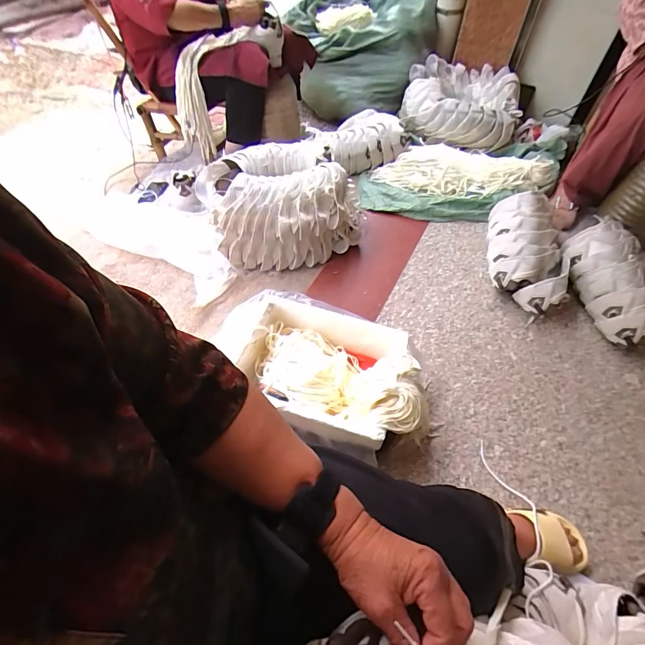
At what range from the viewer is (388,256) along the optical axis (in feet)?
3.864

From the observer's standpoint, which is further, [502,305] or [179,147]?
[179,147]

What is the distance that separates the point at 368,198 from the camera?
1401mm

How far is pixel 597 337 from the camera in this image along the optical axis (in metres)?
1.037

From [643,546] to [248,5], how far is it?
6.379 feet

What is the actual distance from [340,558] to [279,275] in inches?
37.92

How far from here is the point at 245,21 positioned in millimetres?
1464

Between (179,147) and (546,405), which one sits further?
(179,147)

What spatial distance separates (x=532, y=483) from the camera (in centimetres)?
82.1

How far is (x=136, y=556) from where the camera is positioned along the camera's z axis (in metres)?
0.205

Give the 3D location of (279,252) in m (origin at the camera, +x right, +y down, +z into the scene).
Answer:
(-0.130, -0.211, 1.189)

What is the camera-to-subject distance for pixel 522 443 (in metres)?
0.870

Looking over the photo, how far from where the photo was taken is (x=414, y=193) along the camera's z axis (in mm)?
1369

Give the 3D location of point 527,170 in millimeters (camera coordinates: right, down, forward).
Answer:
(670, -498, 1279)

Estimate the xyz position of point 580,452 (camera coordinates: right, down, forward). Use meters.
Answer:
(0.564, 0.284, 0.857)

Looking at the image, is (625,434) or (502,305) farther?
(502,305)

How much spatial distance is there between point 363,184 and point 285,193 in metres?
0.485

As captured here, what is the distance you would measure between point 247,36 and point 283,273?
3.295 ft

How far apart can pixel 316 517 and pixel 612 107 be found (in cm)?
138.4

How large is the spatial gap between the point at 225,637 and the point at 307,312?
2.185 feet

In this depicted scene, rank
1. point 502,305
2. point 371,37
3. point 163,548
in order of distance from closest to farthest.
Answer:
point 163,548 → point 502,305 → point 371,37

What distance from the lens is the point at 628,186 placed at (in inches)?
43.41

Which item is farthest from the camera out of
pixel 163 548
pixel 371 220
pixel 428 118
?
pixel 428 118
